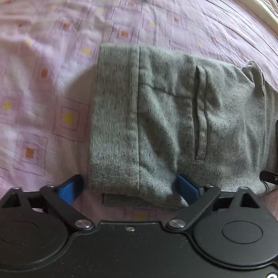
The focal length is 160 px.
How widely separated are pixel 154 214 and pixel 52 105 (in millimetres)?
153

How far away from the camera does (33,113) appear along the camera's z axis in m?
0.14

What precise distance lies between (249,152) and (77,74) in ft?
0.82

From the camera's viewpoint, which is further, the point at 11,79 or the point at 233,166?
the point at 233,166

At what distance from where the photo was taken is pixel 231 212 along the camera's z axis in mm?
63

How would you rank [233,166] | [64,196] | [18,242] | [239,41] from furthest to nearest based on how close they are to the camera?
[239,41] > [233,166] > [64,196] > [18,242]

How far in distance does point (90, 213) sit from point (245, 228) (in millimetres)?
132

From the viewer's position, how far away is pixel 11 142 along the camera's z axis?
126mm

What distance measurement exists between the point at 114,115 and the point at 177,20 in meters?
0.22

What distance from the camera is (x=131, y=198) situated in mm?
143

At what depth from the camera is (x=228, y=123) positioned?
0.557ft

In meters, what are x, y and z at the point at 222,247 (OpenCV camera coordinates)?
(0.032, 0.040, 0.044)

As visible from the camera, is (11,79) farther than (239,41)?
No

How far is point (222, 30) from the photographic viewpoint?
0.840 ft

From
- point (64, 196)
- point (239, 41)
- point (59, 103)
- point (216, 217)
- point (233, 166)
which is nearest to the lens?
point (216, 217)

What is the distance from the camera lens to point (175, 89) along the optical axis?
0.16m

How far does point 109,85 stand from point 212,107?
117 millimetres

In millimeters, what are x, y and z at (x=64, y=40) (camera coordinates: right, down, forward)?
(-90, -122, 156)

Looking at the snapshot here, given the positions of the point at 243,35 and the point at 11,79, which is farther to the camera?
the point at 243,35

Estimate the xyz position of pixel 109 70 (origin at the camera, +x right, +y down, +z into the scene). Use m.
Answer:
(-0.027, -0.064, 0.139)

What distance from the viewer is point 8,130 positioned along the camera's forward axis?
0.13 meters

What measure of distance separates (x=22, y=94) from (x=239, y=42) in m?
0.42

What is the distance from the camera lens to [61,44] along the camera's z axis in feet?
0.51
